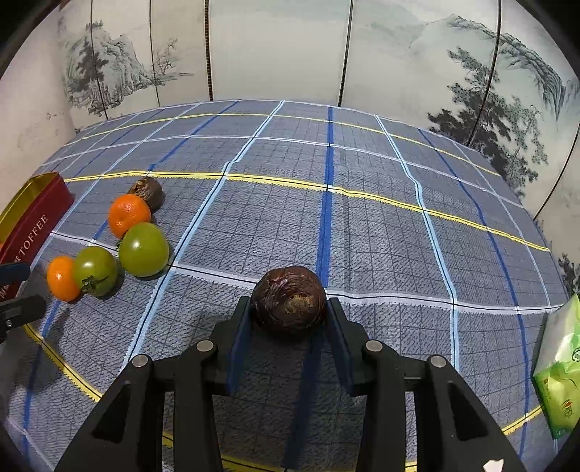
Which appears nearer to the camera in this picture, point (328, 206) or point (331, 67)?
point (328, 206)

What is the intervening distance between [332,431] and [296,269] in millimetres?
88

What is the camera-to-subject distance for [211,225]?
0.168 m

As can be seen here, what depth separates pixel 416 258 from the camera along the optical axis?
15.4 cm

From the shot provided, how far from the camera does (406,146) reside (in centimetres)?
30.2

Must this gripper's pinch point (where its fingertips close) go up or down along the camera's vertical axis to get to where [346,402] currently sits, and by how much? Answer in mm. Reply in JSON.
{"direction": "down", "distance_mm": 43}

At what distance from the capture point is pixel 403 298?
130 mm

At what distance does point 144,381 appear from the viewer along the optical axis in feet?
0.171

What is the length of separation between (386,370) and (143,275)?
0.470 ft

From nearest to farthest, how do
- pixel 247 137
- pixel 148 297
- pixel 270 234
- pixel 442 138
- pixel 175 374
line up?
1. pixel 175 374
2. pixel 148 297
3. pixel 270 234
4. pixel 247 137
5. pixel 442 138

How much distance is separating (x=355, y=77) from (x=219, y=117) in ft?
1.749

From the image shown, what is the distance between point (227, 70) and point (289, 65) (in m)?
0.231

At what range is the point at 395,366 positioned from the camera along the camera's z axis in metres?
0.062

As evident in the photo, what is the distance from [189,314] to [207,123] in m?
0.328

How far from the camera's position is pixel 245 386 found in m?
0.097

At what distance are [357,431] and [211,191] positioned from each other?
215 mm

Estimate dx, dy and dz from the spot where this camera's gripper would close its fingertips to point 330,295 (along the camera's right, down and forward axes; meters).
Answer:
(0.025, -0.006, 0.003)

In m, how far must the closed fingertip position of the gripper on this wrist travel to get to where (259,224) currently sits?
0.070

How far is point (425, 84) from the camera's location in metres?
0.475

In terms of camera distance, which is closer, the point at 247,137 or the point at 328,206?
the point at 328,206

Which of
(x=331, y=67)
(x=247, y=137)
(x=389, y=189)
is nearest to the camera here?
(x=389, y=189)

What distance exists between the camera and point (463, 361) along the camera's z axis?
0.326ft

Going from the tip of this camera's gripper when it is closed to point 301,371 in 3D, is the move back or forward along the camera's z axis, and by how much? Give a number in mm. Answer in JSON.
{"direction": "back", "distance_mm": 26}

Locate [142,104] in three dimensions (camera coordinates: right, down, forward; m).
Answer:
(-0.831, -0.804, 0.870)

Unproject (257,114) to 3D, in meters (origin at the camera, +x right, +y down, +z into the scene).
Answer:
(-0.055, -0.235, 0.348)

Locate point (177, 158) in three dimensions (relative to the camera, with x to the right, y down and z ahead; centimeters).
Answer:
(-14.0, -11.1, 24.1)

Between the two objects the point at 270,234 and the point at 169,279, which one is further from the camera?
the point at 270,234
